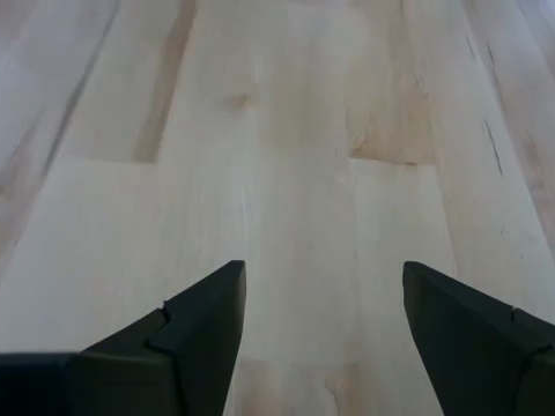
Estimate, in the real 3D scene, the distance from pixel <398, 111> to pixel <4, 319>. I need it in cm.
Just about 19 centimeters.

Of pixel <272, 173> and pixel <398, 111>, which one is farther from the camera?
Pixel <398, 111> is further away.

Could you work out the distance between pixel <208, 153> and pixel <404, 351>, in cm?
It's about 12 centimeters.

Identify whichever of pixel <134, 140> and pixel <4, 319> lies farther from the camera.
I'd go with pixel <134, 140>.

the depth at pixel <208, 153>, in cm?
17 centimeters from the camera.

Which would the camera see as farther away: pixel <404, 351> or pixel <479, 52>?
Pixel <479, 52> is the more distant one.

